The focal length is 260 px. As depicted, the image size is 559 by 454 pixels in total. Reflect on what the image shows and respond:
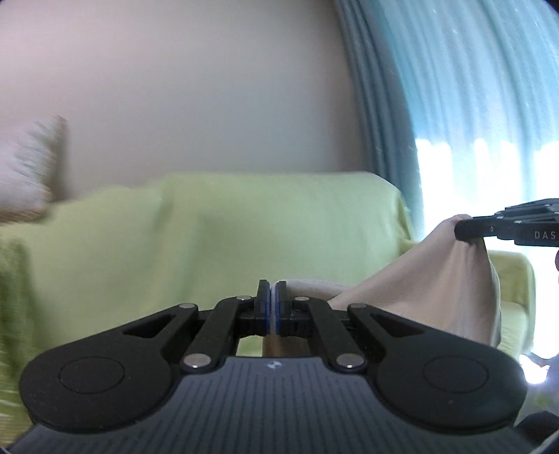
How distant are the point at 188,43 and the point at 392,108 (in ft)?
3.039

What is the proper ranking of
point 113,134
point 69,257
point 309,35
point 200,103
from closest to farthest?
point 69,257
point 113,134
point 200,103
point 309,35

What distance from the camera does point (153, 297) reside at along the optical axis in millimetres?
500

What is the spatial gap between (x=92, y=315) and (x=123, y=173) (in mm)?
497

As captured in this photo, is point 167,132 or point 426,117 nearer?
point 167,132

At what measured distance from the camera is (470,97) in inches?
29.94

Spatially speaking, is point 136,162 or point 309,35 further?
point 309,35

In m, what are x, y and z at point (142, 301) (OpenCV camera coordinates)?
(-0.273, 0.149, 0.487)

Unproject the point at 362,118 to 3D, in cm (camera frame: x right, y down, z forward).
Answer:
(43.4, -54.7, 117.5)

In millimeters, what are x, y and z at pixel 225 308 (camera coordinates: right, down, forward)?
(-18, 29, 94)

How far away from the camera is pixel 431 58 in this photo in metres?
0.838

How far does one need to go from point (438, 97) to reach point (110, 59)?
1318mm

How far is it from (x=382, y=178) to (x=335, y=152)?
26.5 centimetres

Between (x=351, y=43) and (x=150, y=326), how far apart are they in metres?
1.488

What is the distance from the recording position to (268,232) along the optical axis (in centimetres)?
61.9

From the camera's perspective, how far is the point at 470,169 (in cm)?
83.3

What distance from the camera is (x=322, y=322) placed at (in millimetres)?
82

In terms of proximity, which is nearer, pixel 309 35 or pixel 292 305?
pixel 292 305

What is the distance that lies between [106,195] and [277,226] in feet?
1.314

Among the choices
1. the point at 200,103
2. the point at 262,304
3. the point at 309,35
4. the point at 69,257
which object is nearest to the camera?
the point at 262,304

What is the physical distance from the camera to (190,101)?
2.775 ft

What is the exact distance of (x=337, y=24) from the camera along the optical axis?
3.956ft

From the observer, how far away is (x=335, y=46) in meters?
1.198
